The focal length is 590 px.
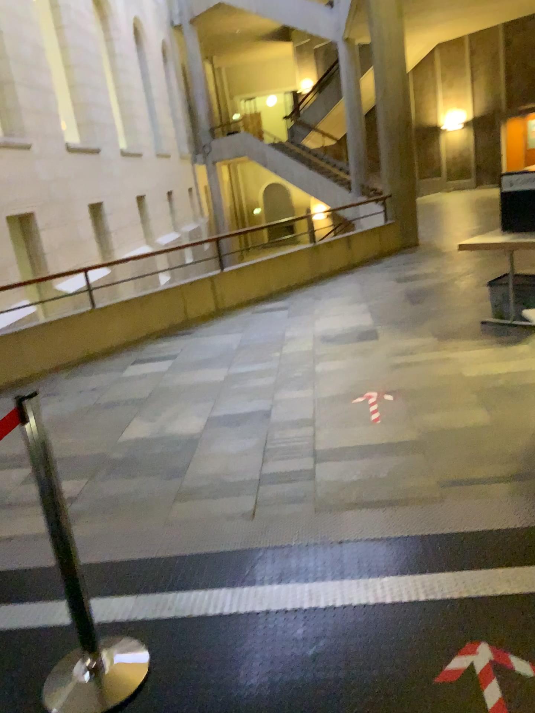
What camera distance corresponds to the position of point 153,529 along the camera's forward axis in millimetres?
2871

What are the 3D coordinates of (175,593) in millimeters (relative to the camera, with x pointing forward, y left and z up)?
(2342, 358, -966)

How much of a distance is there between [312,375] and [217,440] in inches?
43.9

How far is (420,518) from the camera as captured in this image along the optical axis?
265 centimetres

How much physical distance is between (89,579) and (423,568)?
1370mm

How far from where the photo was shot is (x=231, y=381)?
481cm

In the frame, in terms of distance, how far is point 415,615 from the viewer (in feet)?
6.74

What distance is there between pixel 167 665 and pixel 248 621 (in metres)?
0.32

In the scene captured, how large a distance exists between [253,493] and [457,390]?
171 centimetres

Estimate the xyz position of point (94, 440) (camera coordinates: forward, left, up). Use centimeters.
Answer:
(413, 119, -64)

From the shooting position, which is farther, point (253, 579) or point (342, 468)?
point (342, 468)

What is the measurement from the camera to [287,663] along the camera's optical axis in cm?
192

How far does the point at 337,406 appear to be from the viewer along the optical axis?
4031mm

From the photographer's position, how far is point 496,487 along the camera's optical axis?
110 inches

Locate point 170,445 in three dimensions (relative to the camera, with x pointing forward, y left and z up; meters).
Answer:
(3.86, 0.63, -0.63)

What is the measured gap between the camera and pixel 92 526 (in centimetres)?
295

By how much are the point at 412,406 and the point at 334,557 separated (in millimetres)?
1641

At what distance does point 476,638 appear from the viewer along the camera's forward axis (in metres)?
1.90

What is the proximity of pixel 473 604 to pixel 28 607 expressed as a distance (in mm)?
1746
